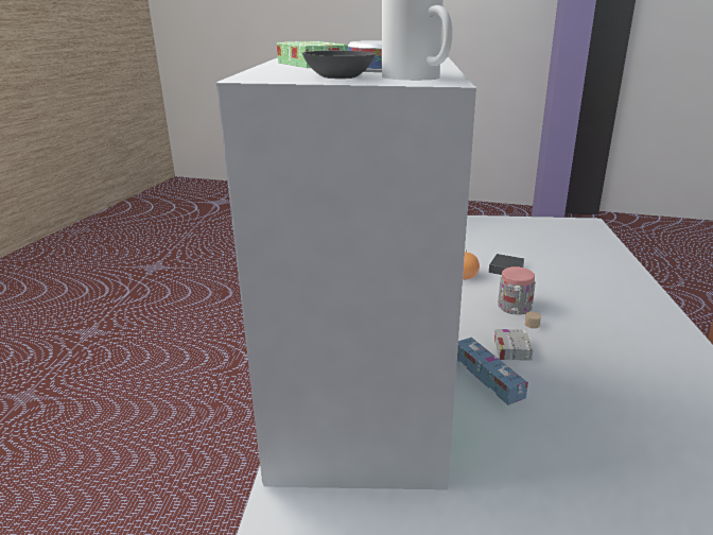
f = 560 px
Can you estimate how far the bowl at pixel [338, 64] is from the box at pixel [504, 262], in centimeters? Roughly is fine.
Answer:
103 centimeters
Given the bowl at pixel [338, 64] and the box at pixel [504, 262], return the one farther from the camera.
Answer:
The box
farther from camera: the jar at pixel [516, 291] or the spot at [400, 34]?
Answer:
The jar at pixel [516, 291]
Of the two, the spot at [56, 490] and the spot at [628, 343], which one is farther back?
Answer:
The spot at [56, 490]
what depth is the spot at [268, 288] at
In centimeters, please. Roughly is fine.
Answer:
74 centimeters
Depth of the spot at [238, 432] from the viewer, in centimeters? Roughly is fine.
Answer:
199 centimeters
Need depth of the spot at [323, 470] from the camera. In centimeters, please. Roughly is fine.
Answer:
86 centimeters
